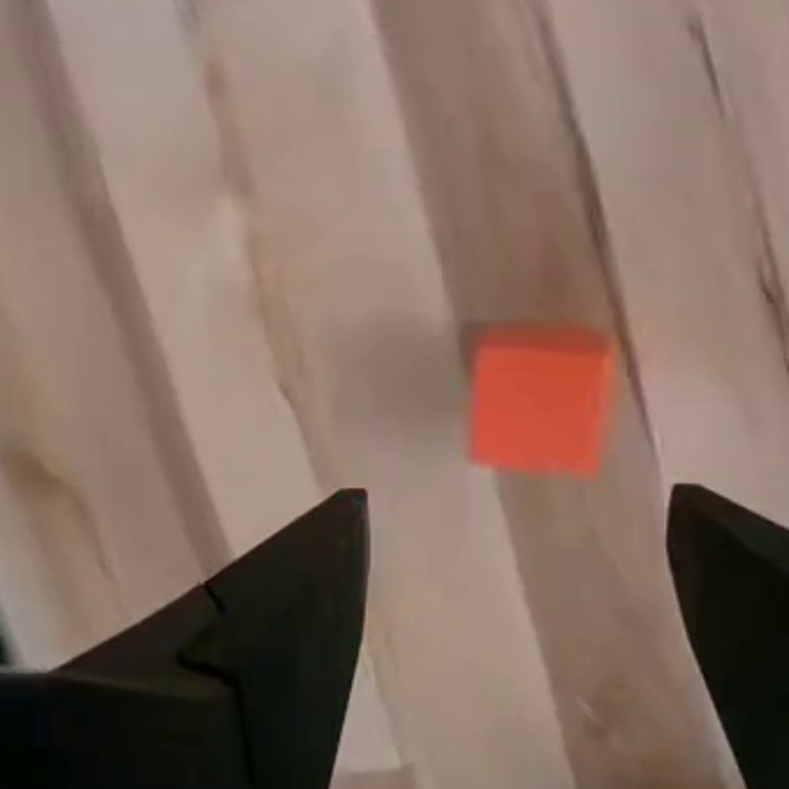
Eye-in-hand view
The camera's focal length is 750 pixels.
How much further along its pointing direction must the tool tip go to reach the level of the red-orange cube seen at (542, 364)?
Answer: ~2.5 inches.
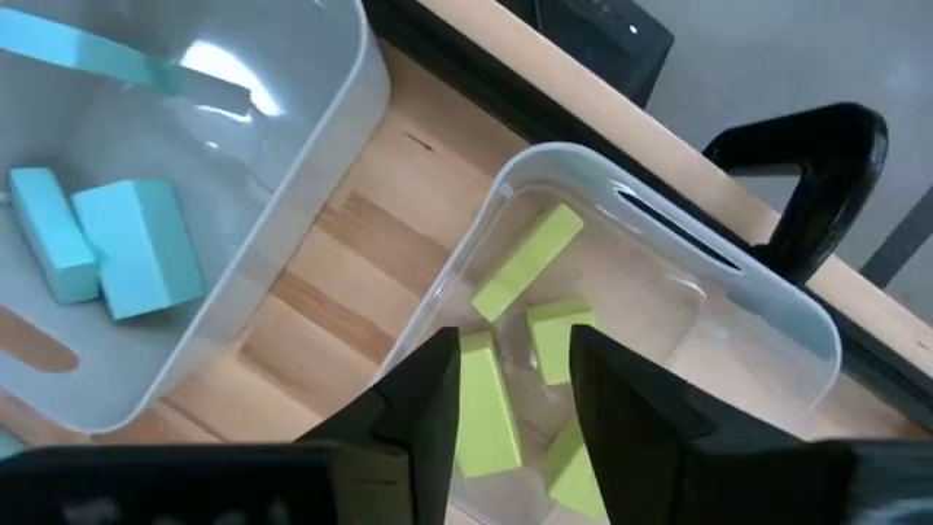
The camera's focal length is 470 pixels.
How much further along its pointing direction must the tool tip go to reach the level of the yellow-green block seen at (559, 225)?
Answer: ~4.2 inches.
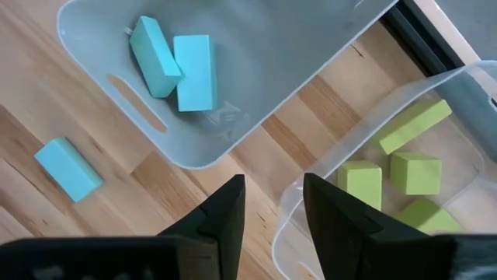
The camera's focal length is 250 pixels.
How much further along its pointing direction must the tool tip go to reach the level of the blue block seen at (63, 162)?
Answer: ~4.9 inches.
